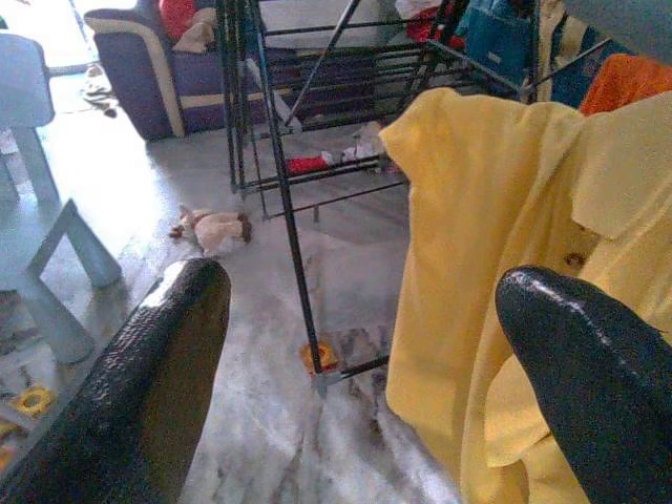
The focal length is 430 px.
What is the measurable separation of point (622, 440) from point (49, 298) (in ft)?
3.391

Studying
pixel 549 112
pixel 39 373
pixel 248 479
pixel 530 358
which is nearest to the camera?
pixel 530 358

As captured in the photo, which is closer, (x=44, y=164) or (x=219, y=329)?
(x=219, y=329)

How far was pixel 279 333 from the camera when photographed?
101.9 centimetres

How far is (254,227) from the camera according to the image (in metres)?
1.306

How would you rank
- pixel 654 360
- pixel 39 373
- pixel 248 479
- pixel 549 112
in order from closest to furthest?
pixel 654 360, pixel 549 112, pixel 248 479, pixel 39 373

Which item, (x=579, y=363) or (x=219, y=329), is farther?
(x=219, y=329)

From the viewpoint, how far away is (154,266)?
1.179 m

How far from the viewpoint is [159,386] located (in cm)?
6.4

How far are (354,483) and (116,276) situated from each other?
79.4 centimetres

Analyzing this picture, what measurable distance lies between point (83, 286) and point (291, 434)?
689 millimetres

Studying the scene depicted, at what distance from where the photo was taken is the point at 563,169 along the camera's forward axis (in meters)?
0.280

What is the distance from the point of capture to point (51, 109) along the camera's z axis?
0.894 m

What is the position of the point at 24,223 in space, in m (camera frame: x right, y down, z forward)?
(-0.660, -0.053, 0.900)

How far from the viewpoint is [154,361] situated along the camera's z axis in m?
0.065

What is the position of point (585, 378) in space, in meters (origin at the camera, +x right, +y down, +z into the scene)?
(0.041, 0.022, 0.073)

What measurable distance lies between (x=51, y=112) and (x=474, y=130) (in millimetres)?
923

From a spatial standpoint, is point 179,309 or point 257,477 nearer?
point 179,309

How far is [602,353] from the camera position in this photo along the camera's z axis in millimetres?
68

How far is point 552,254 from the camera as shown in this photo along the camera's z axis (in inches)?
11.74

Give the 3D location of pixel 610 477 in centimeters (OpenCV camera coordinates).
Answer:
(4.2, 3.6, 6.8)

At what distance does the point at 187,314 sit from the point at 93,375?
1.8cm

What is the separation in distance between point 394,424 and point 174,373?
0.872 metres
